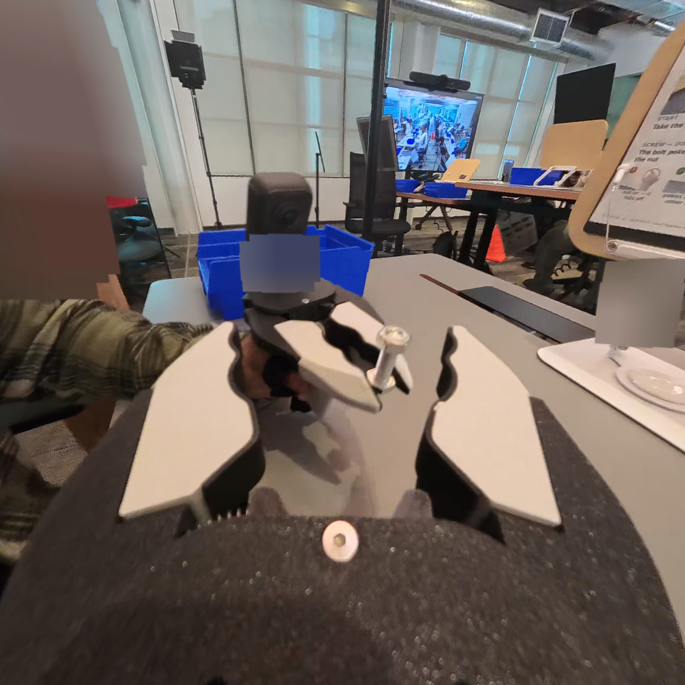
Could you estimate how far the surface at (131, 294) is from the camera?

212 cm

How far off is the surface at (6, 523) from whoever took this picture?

21 cm

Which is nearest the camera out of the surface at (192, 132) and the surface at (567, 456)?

the surface at (567, 456)

